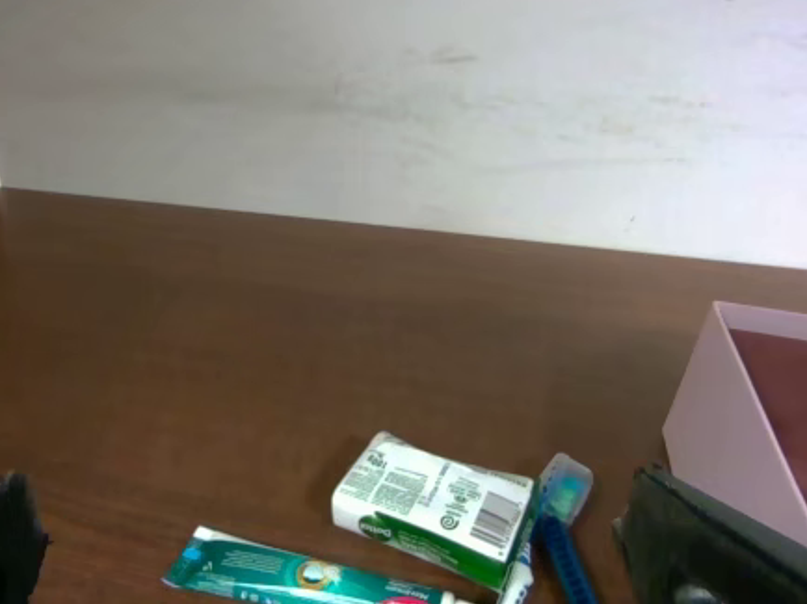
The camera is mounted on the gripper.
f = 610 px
Operator: A lid slides in horizontally and hides the teal toothpaste tube at (x=229, y=567) only after hiding the toothbrush at (x=568, y=476). From which side of the image does it enter: left or right?
Robot: Right.
Operator: Swiping the toothbrush at (x=568, y=476) away from the gripper: left or right, from the camera's view?
Robot: Right.
Operator: When packing items in order from the camera's right side to its left side, would the gripper be packed before the teal toothpaste tube at (x=229, y=567)?
Robot: Yes.
